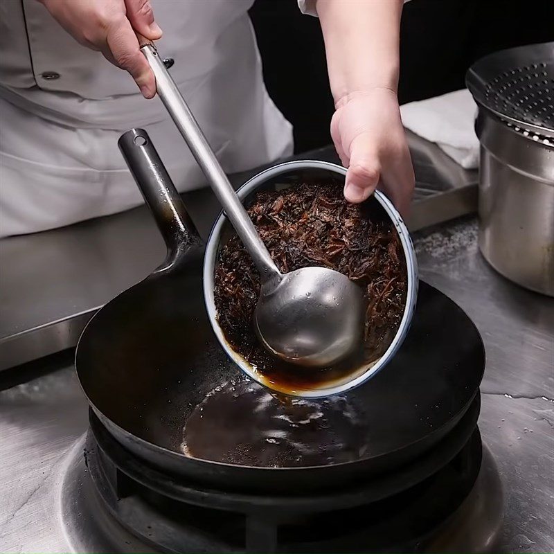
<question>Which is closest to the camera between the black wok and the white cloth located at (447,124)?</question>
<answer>The black wok is in front.</answer>
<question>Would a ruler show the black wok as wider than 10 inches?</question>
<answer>Yep.</answer>
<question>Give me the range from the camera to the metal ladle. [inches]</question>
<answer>About 40.5 inches.</answer>
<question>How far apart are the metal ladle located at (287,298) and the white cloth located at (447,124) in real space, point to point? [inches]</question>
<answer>roughly 23.7 inches</answer>
